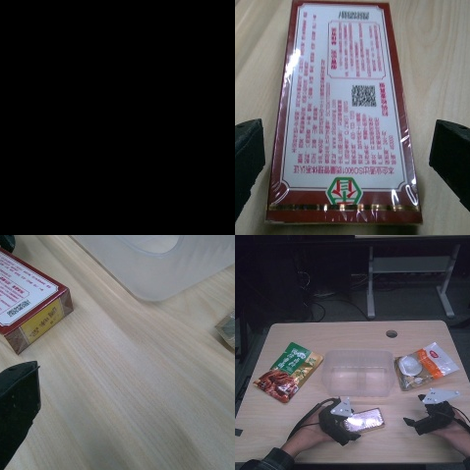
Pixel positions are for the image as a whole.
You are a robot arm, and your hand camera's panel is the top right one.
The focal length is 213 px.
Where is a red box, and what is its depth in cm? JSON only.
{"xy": [343, 112], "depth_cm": 9.5}
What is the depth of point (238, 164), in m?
0.07
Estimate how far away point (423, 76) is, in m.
0.14
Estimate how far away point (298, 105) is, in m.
0.10
